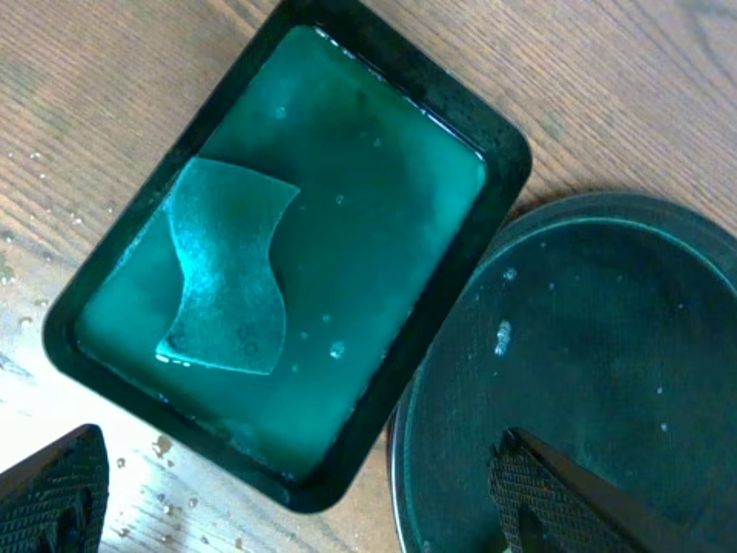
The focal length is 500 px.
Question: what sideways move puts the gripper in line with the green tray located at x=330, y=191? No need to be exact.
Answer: 2 cm to the right

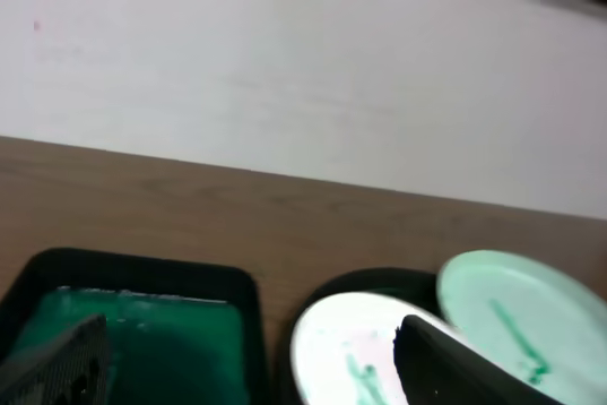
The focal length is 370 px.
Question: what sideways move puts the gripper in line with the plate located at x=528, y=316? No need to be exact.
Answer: 30 cm to the right

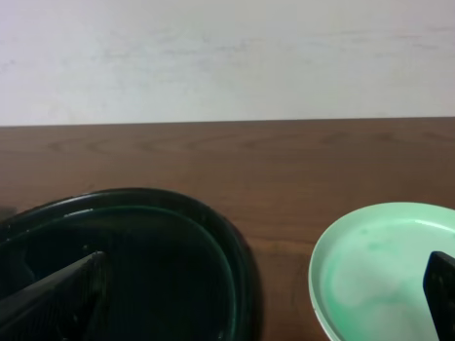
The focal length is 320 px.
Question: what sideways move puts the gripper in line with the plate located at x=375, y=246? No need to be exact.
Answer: 11 cm to the right

